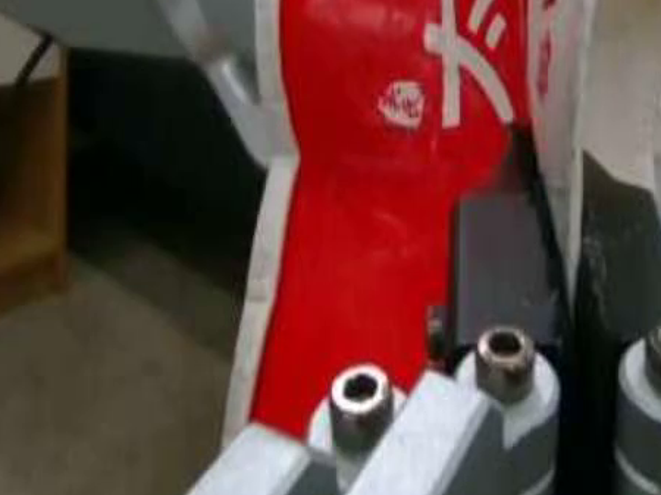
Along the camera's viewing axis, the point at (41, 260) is 1286mm out.
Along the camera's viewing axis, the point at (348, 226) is 157mm out.
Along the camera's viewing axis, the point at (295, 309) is 160mm out.
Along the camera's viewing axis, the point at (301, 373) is 158mm out.
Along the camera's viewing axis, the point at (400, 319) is 150mm out.
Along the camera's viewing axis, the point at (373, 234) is 154mm out.
